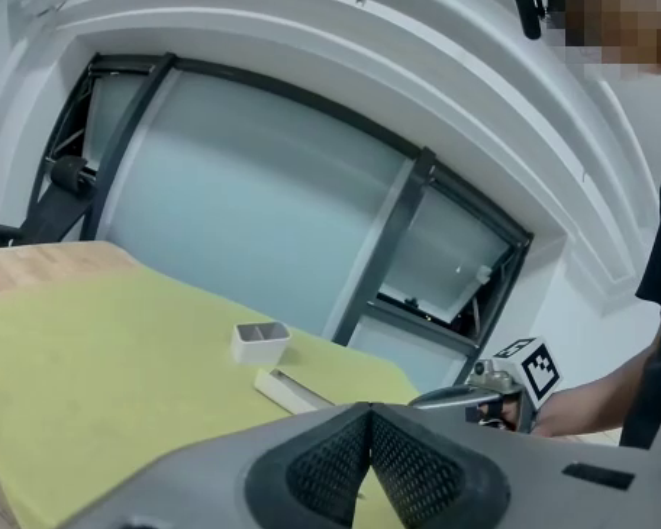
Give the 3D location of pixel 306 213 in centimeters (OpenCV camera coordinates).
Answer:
(-12.7, -26.6, 115.7)

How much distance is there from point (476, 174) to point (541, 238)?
63.2cm

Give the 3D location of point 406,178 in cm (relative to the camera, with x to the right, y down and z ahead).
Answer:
(38.8, -46.2, 109.0)

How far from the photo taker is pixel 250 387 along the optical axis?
0.40 metres

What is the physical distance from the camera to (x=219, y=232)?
1.15m

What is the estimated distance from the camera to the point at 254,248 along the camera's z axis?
1.16 metres

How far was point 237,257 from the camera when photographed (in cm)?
116.3

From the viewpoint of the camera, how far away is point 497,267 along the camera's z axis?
1246 mm

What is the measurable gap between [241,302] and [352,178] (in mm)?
897

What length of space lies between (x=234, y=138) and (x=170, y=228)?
0.60m

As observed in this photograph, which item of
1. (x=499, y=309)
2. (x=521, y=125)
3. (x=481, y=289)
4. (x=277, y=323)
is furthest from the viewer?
(x=481, y=289)

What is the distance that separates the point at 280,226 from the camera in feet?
3.80

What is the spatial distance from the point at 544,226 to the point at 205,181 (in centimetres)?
195.1

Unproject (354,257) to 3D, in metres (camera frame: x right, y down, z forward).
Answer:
(0.127, -0.041, 1.179)

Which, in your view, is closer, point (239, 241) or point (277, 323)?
point (277, 323)

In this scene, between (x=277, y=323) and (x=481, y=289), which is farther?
(x=481, y=289)

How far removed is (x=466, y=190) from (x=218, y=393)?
137.6cm

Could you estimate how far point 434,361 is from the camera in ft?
3.94

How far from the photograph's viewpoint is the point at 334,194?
1.16 meters

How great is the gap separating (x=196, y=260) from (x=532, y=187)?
5.954 ft

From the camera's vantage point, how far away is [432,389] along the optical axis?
1.21m

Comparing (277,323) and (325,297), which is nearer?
(277,323)

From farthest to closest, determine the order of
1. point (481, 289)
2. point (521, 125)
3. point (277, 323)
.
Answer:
point (481, 289), point (521, 125), point (277, 323)
